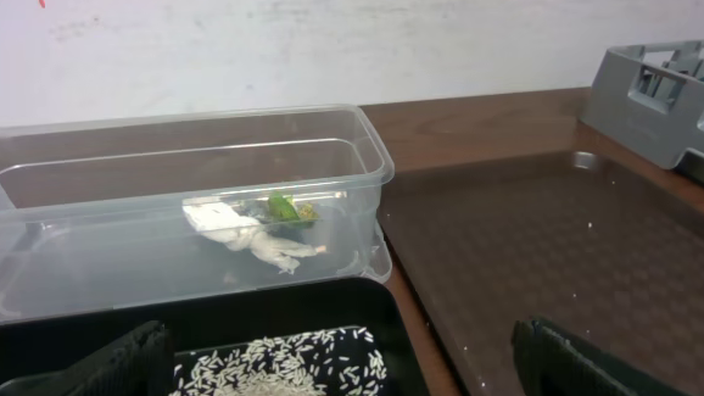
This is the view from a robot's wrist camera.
Seen from the camera, pixel (x=484, y=53) lies at a depth of 626 mm.
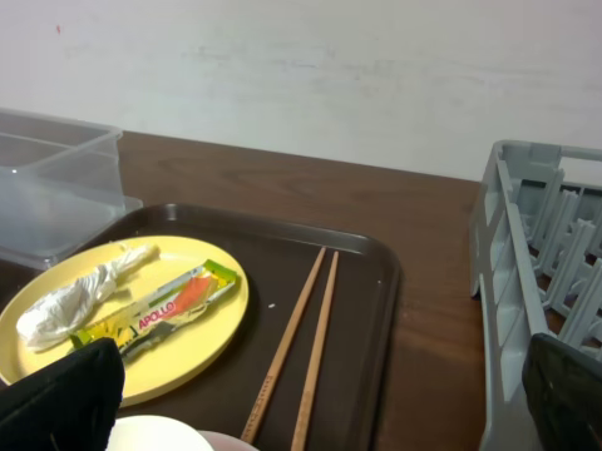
Seen from the camera, pixel (x=144, y=39) lies at a depth of 646 mm.
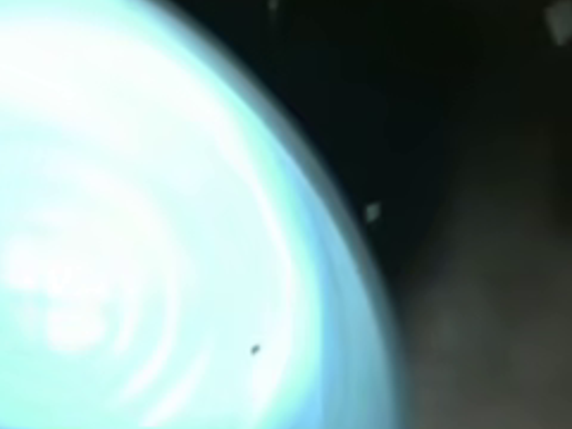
Seen from the camera, pixel (x=89, y=408) lies at a depth of 143 mm.
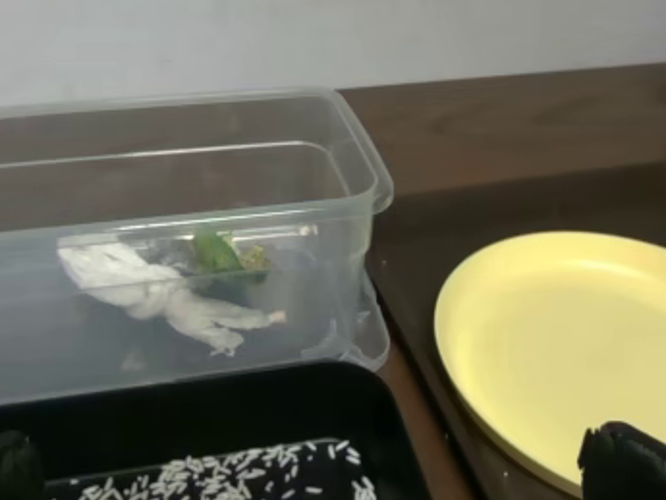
Seen from the camera, pixel (x=354, y=419) lies at a depth of 276 mm.
